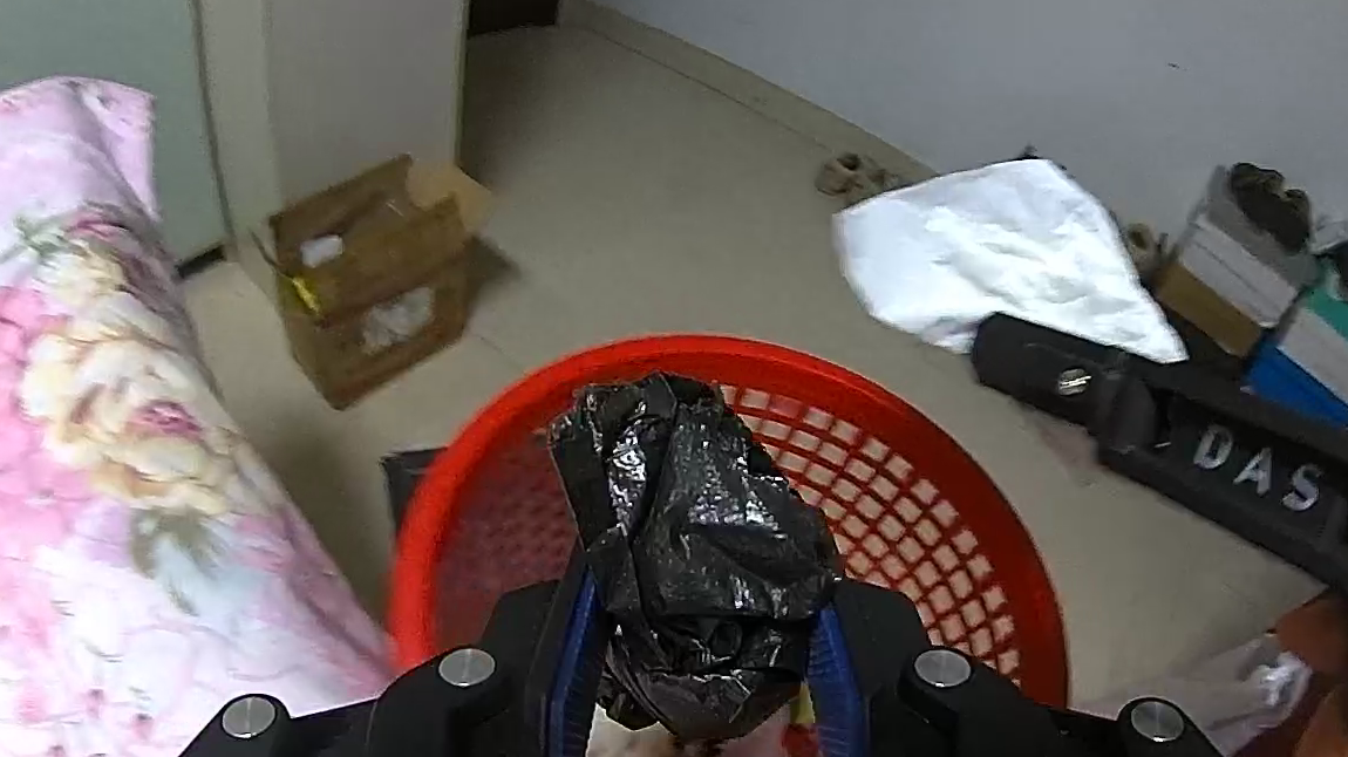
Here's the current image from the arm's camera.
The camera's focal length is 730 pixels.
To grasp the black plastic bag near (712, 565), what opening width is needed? Somewhere near 3.4 centimetres.
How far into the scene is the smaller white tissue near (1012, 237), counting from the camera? Roughly 16.8 centimetres.
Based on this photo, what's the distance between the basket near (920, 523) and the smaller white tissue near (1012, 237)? roughly 13.3 centimetres
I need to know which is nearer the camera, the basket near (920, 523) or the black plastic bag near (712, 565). Looks like the black plastic bag.
